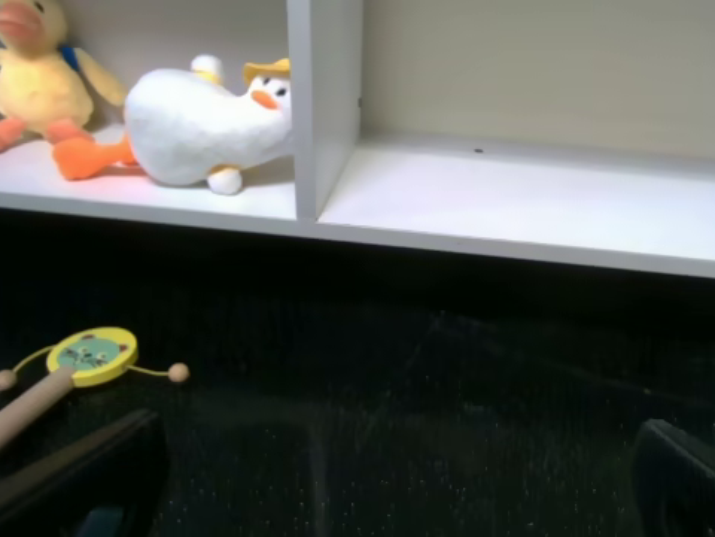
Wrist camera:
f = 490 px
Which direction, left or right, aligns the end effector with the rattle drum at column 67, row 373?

Left.

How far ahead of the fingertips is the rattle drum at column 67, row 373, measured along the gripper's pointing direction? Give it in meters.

Approximately 0.152 m.

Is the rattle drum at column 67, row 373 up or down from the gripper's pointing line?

Down.

